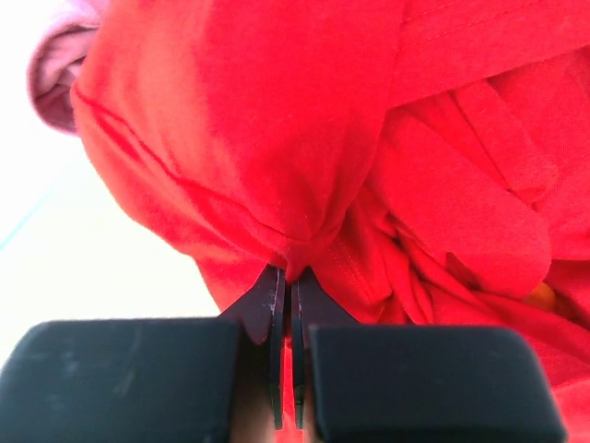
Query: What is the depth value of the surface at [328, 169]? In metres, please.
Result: Close to 0.106 m.
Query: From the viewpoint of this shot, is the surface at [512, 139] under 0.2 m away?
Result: yes
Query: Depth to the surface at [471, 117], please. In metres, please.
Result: About 0.102 m.
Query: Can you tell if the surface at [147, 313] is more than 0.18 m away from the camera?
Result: yes
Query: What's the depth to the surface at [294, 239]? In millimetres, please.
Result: It's roughly 111 mm from the lens.
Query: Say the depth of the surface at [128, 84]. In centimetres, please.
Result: It's roughly 12.4 cm from the lens.
